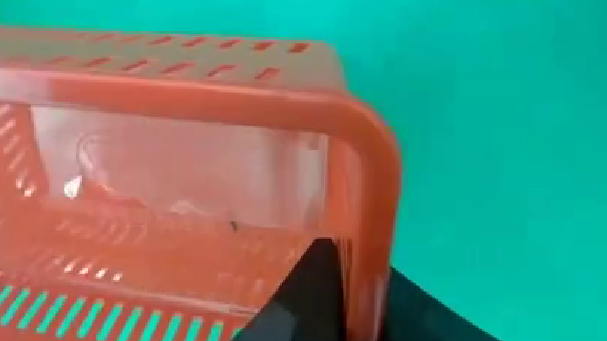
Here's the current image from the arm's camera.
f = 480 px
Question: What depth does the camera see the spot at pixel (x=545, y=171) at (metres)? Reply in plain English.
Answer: The depth of the spot at pixel (x=545, y=171) is 0.212 metres.

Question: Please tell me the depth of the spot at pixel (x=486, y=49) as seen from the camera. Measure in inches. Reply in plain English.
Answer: Measured from the camera, the spot at pixel (x=486, y=49) is 8.1 inches away.

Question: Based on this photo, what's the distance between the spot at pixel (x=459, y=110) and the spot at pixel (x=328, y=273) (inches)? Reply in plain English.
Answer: Measured in 3D, the distance from the spot at pixel (x=459, y=110) to the spot at pixel (x=328, y=273) is 5.8 inches.

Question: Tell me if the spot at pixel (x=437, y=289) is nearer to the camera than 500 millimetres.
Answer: yes

